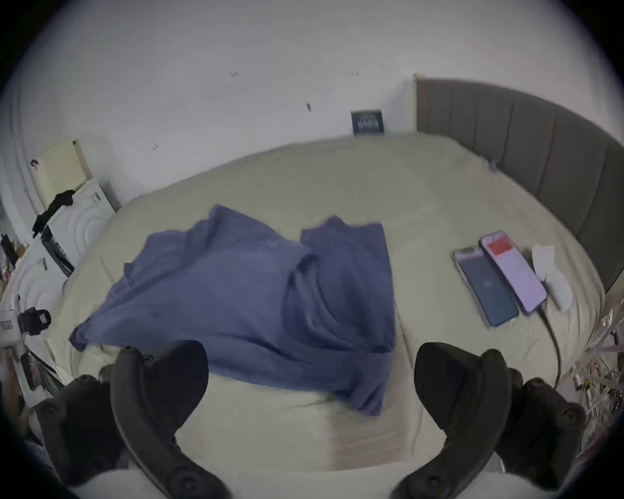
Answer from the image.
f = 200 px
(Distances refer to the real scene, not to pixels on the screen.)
Pixel (212, 102) and pixel (297, 106) sit about 462 mm from each other.
Checking pixel (201, 265) against pixel (223, 322), the one with less depth is pixel (223, 322).
In this image, pixel (212, 102) is behind pixel (304, 245) by roughly 446 mm.
The camera depth at pixel (316, 336) is 219 mm.
